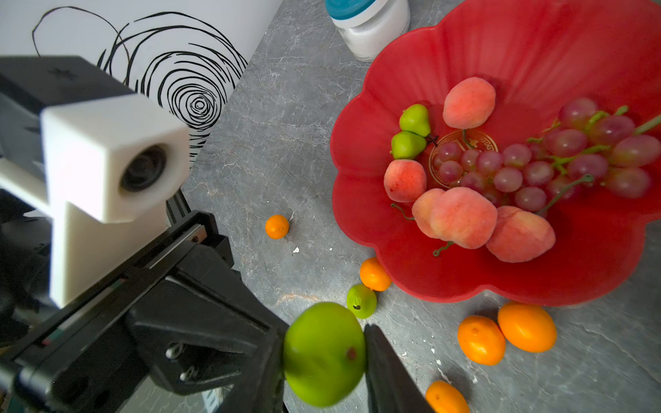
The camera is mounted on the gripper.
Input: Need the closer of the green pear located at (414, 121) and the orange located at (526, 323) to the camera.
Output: orange
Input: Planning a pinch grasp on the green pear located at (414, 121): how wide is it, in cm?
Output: 2.8
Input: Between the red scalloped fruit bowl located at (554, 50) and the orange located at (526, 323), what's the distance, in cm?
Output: 20.3
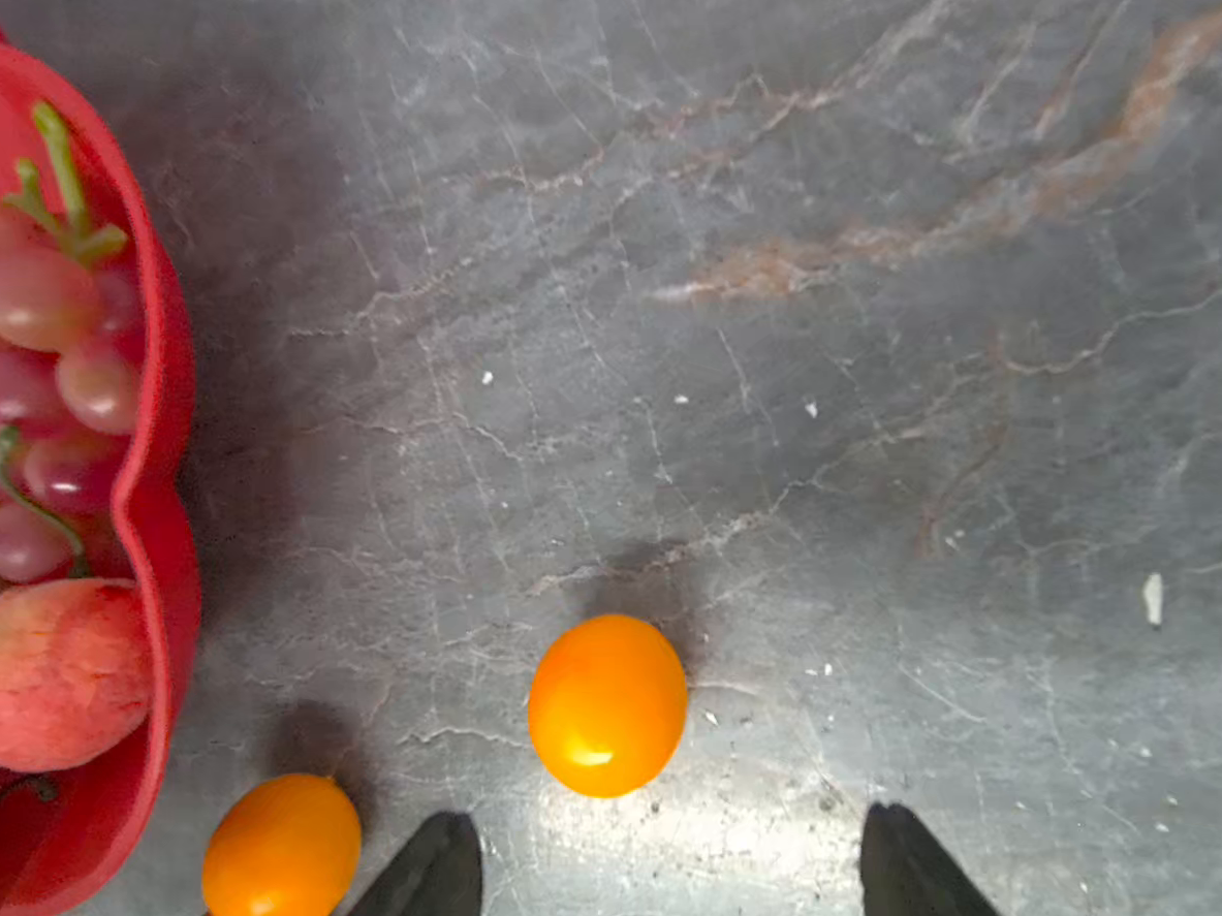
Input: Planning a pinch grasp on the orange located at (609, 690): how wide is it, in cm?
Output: 3.0
